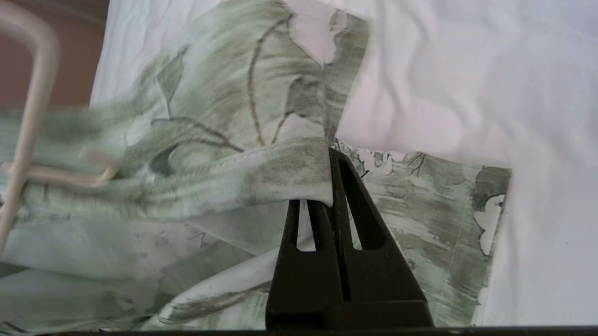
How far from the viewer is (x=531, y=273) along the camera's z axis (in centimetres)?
20.2

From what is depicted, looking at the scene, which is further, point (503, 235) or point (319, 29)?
point (319, 29)

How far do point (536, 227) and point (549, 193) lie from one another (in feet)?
0.080

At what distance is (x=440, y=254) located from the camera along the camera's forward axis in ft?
0.790

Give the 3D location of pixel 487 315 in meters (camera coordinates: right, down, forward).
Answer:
(0.137, 0.108, 0.218)

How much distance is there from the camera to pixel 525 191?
8.11 inches

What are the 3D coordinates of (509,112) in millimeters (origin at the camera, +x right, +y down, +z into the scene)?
(148, -40, 211)

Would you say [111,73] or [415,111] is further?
[111,73]

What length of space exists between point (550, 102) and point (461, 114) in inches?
2.09

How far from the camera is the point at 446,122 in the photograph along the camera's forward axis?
236mm

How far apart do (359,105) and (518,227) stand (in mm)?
159

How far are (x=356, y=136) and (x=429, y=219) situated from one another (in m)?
0.098

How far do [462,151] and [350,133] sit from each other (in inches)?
3.90

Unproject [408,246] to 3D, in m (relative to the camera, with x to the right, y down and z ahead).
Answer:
(0.093, 0.067, 0.256)

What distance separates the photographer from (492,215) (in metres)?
0.219

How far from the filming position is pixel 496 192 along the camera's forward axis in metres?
0.219

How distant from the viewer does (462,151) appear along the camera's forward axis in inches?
9.20

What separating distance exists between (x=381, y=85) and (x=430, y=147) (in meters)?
0.070

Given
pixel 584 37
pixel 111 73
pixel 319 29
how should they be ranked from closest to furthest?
pixel 584 37
pixel 319 29
pixel 111 73

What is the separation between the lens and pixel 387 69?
263mm

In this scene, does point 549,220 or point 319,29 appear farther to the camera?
point 319,29

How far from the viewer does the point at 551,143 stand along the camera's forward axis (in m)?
0.195

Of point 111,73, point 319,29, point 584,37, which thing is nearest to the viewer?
point 584,37
